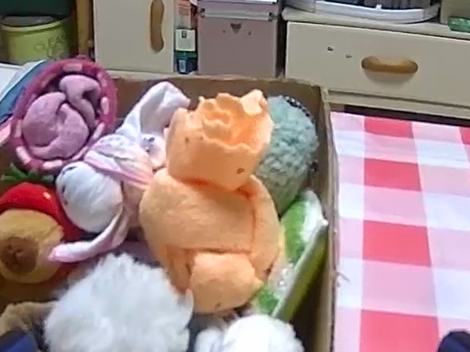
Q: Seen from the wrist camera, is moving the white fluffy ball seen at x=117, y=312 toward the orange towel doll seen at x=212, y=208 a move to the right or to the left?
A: Right
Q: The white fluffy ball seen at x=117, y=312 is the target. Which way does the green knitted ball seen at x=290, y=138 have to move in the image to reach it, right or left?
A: Left
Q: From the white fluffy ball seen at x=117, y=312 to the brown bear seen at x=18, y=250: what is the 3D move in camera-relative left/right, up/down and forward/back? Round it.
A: Left 7 centimetres; up 2 centimetres; forward 6 centimetres
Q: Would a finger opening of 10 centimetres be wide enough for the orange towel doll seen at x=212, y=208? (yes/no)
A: Yes
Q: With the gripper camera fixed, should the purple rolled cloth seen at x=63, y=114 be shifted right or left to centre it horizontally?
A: Right
